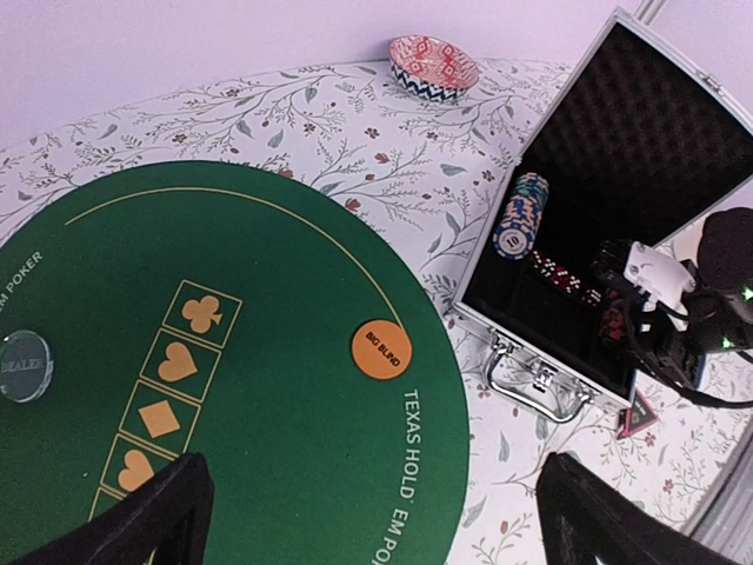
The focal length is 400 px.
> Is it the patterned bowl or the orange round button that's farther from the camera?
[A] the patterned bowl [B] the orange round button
A
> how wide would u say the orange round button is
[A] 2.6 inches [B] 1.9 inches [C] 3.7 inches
B
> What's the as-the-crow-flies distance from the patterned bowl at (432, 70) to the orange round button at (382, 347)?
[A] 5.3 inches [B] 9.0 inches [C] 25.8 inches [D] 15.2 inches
D
